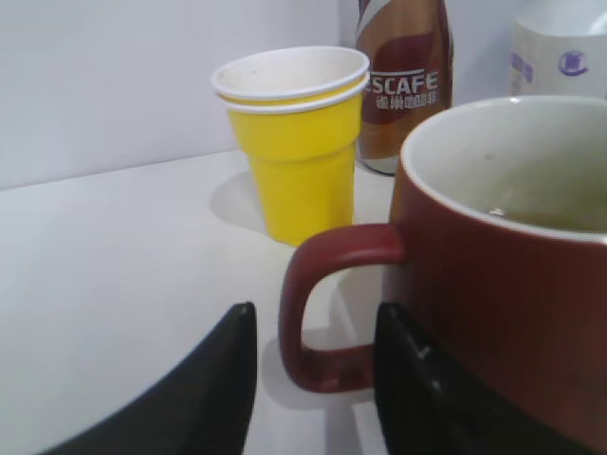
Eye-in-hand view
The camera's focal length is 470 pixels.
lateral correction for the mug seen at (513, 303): Right.
